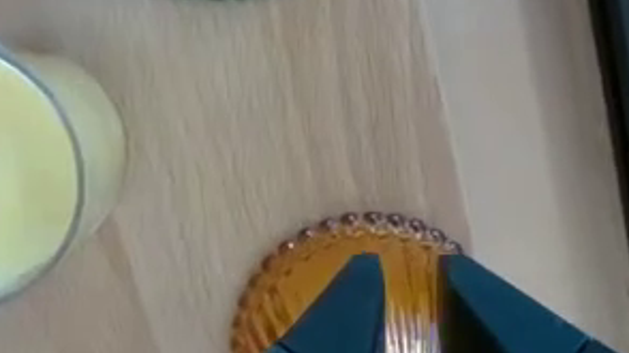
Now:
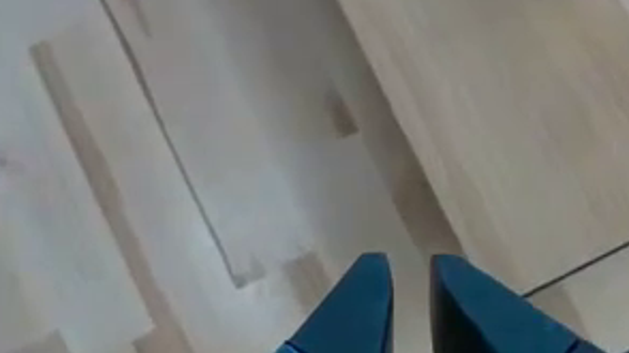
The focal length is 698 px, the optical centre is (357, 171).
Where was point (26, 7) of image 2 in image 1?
out of view
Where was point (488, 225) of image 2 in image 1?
out of view
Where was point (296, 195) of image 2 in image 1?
out of view
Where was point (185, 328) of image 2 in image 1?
out of view
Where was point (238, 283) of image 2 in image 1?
out of view
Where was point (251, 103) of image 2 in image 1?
out of view
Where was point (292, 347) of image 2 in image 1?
on the gripper
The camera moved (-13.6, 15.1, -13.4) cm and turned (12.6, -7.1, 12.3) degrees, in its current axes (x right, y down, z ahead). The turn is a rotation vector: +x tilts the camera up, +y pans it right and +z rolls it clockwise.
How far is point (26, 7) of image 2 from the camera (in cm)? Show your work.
Match in image 1: out of view, so can't triangulate
Estimated depth ~ 34.9 cm
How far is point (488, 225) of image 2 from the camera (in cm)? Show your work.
Match in image 1: out of view, so can't triangulate
Estimated depth ~ 29.5 cm
